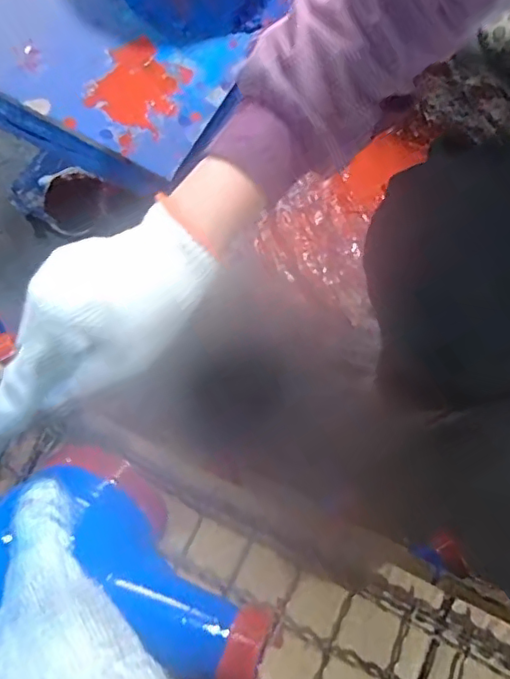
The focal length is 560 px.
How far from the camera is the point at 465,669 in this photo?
348 mm

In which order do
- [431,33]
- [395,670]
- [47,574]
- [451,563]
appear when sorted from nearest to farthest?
[47,574], [431,33], [395,670], [451,563]

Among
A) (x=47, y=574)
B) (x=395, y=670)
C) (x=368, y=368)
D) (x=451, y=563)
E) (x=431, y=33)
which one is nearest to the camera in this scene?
(x=47, y=574)

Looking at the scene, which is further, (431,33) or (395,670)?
(395,670)

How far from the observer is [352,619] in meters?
0.358

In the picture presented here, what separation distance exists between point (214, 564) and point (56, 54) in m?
0.461

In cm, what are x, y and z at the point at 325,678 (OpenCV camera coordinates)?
(4.3, 19.6, 35.2)

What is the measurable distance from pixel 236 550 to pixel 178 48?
0.437 meters

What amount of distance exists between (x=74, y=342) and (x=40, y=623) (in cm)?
12.2

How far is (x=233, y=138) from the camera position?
1.029 feet

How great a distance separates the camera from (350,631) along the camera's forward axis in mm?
356

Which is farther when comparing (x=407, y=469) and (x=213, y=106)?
(x=407, y=469)

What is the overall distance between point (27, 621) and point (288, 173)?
0.248 meters

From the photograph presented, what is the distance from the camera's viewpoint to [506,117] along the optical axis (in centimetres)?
69.0

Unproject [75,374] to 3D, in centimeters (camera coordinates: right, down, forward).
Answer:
(-9.6, 1.7, 31.1)

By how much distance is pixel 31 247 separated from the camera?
773 mm

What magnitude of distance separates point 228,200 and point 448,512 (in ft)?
1.673

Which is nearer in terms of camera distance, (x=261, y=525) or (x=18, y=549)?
(x=18, y=549)

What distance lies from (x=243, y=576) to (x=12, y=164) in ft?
2.208

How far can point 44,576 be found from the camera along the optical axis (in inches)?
10.12

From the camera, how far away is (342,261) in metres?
0.690

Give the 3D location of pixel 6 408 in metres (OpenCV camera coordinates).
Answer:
(-0.129, 0.034, 0.307)

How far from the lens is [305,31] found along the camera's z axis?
11.69 inches
